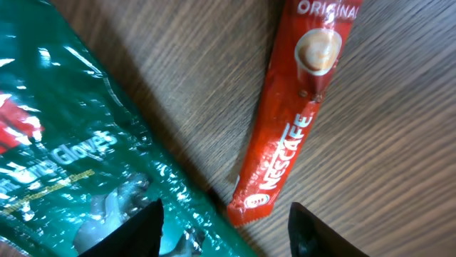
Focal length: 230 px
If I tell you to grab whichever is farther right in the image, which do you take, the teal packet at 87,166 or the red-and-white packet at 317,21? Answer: the red-and-white packet
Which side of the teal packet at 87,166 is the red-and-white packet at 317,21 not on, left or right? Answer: left
